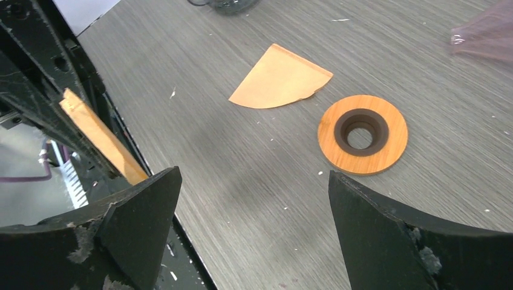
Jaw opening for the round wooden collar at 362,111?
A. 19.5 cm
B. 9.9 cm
B
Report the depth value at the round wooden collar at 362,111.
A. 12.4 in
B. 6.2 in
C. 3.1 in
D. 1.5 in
A
